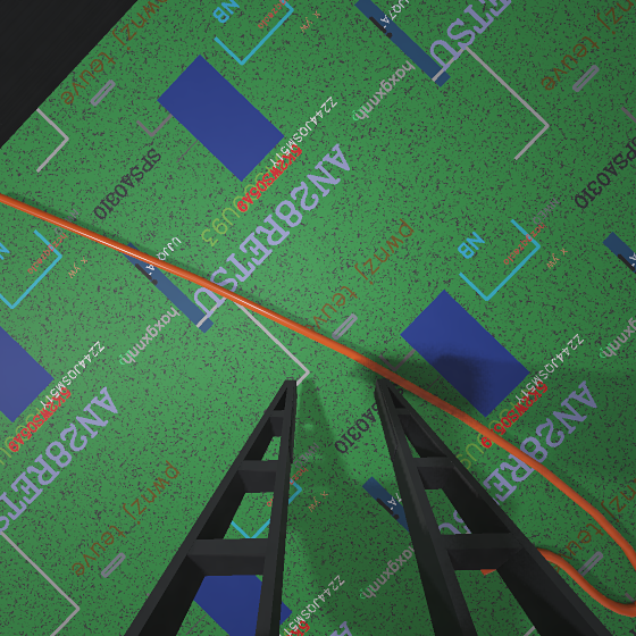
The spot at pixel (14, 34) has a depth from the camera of 0.282 m.
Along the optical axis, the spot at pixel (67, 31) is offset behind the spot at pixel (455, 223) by 0.165 m.
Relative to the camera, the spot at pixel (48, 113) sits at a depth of 0.147 m.
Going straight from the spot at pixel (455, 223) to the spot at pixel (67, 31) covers 0.526 m.
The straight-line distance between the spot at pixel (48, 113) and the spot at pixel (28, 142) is 0.021 m.
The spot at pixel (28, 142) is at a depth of 0.147 m.
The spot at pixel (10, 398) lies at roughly 0.148 m from the camera.
